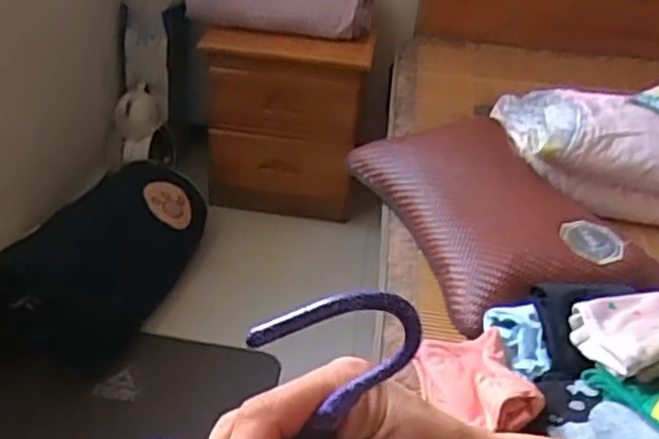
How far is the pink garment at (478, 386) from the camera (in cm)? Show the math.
Edges: (420, 394), (543, 394)
Real size ≈ 13.5 cm
Size in pixels = 543 - 420 = 123 px
Focal length ≈ 700 px
Depth = focal length * real size / size in pixels = 700 * 13.5 / 123 = 76.8 cm
